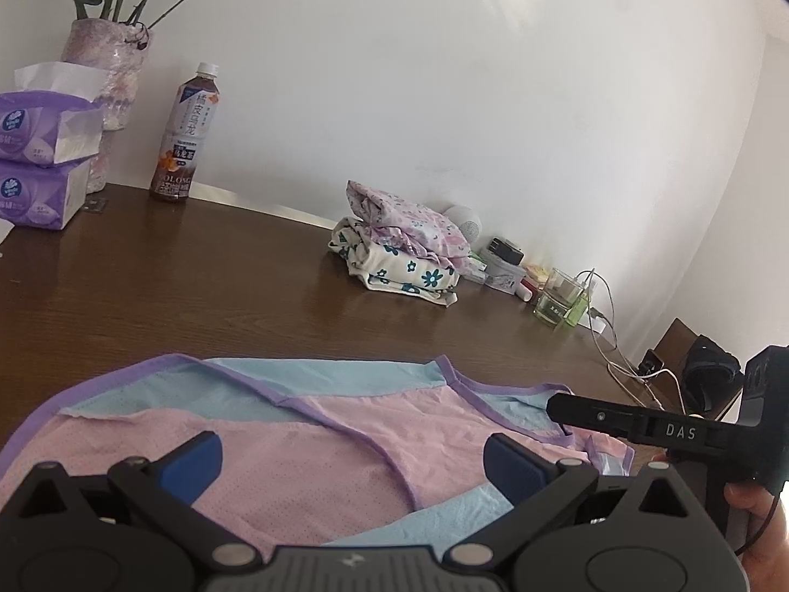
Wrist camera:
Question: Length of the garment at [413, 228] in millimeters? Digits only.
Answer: 189

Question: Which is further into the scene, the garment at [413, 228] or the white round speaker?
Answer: white round speaker

